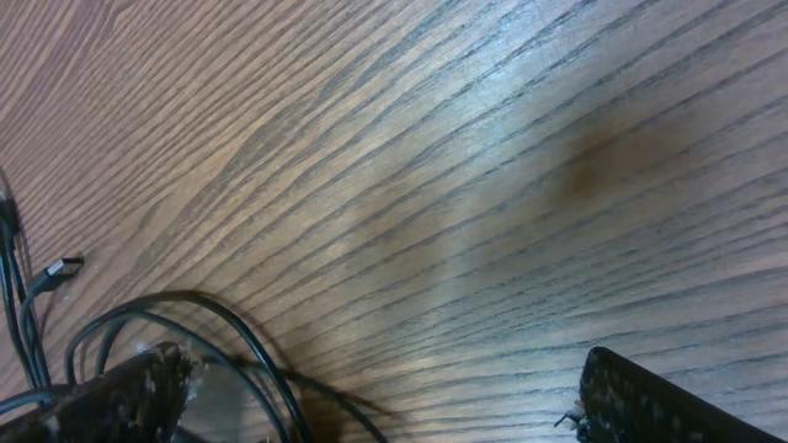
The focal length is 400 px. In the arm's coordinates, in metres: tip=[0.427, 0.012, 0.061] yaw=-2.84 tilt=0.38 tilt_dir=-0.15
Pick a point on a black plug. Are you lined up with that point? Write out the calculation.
Black plug: at (67, 266)
Where the gripper would land: (449, 266)
Offset right in the image ≈ -0.236 m
Offset up in the image ≈ -0.032 m
Image right, in the arm's axes = (cos(yaw), sin(yaw)) = (cos(-2.84), sin(-2.84)) = (-0.955, -0.297)
Image up, in the arm's axes = (-sin(yaw), cos(yaw)) = (0.297, -0.955)
Move = offset right × image right + offset up × image up = -0.236 × (-0.955, -0.297) + (-0.032) × (0.297, -0.955) = (0.216, 0.101) m
Target = tip + move = (0.427, 0.012) + (0.216, 0.101) = (0.643, 0.113) m
Length of the move = √(0.216² + 0.101²) = 0.238 m
Lined up (within 0.02 m)? 0.238 ≥ 0.02, so no
